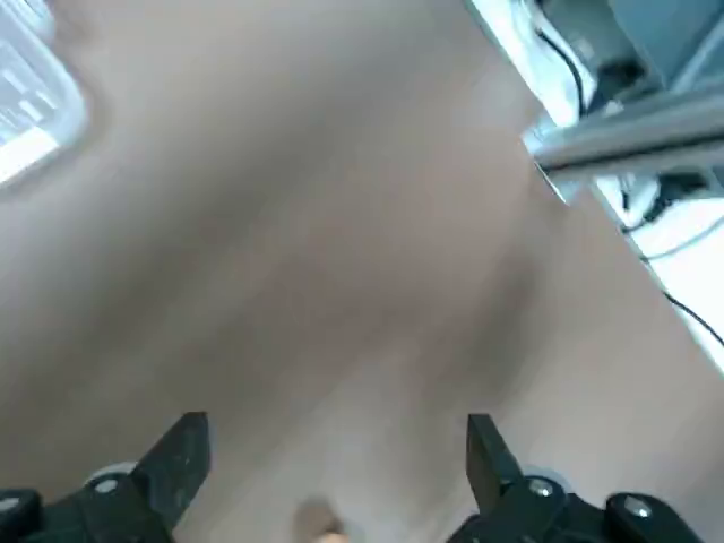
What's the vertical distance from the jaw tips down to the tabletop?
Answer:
around 7.9 inches
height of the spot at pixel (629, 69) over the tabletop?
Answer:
around 1.2 inches
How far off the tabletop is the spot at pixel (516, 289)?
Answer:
around 0.0 inches
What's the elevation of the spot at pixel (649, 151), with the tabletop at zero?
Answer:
around 4.9 inches
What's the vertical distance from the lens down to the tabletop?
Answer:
around 13.6 inches
